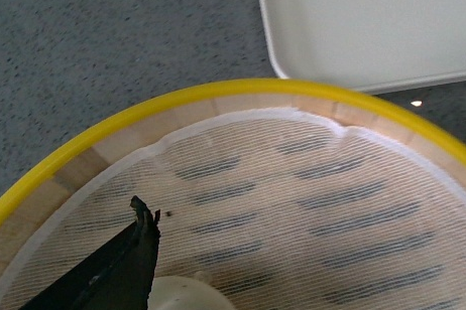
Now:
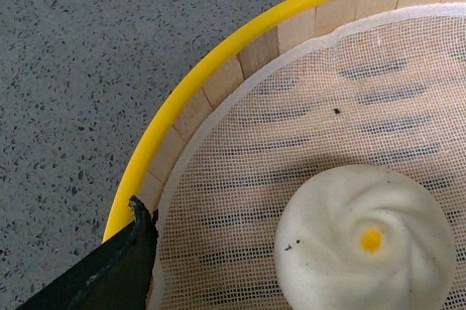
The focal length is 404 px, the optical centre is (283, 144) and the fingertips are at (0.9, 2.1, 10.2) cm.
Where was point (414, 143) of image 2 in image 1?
[237, 242]
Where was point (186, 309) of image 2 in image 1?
out of view
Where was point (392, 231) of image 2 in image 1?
out of view
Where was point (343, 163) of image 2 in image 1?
[169, 267]
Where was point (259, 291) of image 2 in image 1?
out of view
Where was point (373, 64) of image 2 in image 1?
[206, 165]
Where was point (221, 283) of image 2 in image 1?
out of view
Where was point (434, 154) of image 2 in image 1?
[255, 252]
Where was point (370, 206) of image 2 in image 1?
out of view
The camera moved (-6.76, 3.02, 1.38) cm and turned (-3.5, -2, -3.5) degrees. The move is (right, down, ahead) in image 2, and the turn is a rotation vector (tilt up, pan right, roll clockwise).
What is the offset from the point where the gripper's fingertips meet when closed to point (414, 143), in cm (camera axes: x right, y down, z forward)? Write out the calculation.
Match in image 1: (237, 242)
Lens distortion: small
Corrected for the turn = (237, 242) rotated by (3.5, 2, 3.5) degrees = (247, 213)
Disparity in x = 247 − 414 = -167 px
Pixels from centre = 247 − 283 = -36 px
Depth = (focal length × move right − pixels from centre × move ahead) ÷ disparity = (404 × (-6.76) − (-36) × 1.38) ÷ (-167) = (-2731.04 − (-49.68)) ÷ (-167) = -2681.36 ÷ (-167) = 16.1 cm
Right of the camera = (x − centre x) × depth ÷ focal length = (414 − 283) × 16.1 ÷ 404 = 5.2 cm
Down from the camera = (y − centre y) × depth ÷ focal length = (143 − 144) × 16.1 ÷ 404 = 0.0 cm
Offset = (right, down, depth) − fingertips = (5.2, 0.0, 16.1) − (0.9, 2.1, 10.2) = (4.3, -2.1, 5.9) cm
Between the fingers? no
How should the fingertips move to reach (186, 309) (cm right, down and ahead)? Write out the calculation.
Match in image 1: out of view, so can't triangulate
Depth by eye ≈ 13.4 cm
Right of the camera = (x − centre x) × depth ÷ focal length = (186 − 283) × 13.4 ÷ 404 = -3.2 cm
Down from the camera = (y − centre y) × depth ÷ focal length = (309 − 144) × 13.4 ÷ 404 = 5.5 cm
Offset = (right, down, depth) − fingertips = (-3.2, 5.5, 13.4) − (0.9, 2.1, 10.2) = (-4.1, 3.4, 3.2) cm
Between the fingers? no
